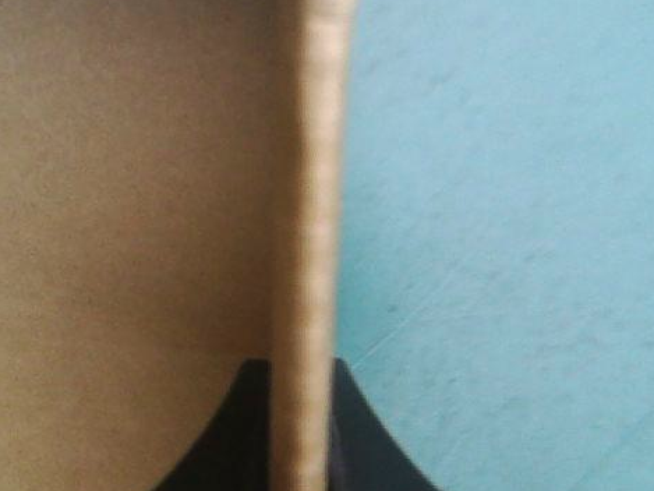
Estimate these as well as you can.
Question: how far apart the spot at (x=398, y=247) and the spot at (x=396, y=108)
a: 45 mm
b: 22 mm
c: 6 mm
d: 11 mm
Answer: a

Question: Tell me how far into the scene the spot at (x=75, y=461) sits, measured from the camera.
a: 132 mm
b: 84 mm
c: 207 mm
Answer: c

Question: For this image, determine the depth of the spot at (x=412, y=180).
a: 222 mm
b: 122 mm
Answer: a

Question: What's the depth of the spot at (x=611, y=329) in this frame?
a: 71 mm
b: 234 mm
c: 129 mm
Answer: b

